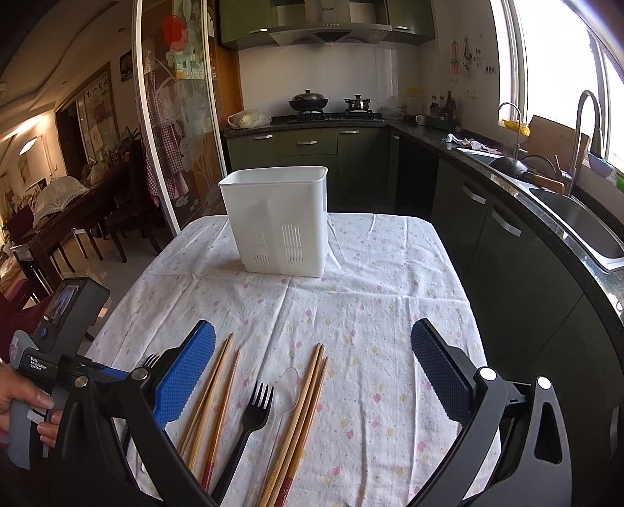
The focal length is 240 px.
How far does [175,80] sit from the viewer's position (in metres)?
0.945

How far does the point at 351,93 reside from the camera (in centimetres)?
183.2

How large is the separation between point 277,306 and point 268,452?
197 millimetres

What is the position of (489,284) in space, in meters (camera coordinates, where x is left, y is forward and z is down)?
(-0.523, 0.552, 0.079)

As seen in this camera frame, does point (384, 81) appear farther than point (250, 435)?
Yes

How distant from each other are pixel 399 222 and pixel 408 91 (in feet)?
6.893

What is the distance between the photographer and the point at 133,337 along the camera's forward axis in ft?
0.922

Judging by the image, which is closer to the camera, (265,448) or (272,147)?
(265,448)

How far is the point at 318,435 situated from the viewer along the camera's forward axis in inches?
7.37

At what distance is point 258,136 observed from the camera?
1646 millimetres

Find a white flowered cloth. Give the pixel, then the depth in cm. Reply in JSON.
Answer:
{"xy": [371, 312], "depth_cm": 30.5}

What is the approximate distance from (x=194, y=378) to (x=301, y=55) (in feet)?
8.032

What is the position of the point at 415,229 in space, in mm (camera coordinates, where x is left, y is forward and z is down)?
(-218, 462, -57)

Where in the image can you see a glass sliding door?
(176,129)

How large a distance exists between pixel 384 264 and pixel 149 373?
0.367 metres

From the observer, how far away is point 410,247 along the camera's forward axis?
413 millimetres

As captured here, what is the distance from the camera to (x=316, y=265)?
1.161 ft

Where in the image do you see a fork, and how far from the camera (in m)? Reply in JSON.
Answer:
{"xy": [254, 413], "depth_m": 0.205}

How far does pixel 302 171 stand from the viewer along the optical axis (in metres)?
0.324

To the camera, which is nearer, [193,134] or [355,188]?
[193,134]

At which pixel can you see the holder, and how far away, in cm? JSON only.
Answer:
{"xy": [279, 218], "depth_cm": 31.3}

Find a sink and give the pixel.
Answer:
[577,218]
